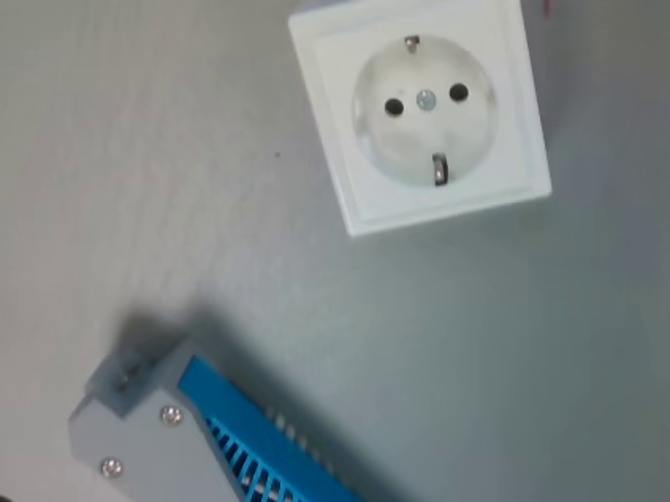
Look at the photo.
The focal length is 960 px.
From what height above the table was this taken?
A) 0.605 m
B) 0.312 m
B) 0.312 m
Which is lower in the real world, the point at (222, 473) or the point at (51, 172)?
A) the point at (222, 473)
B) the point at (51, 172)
B) the point at (51, 172)
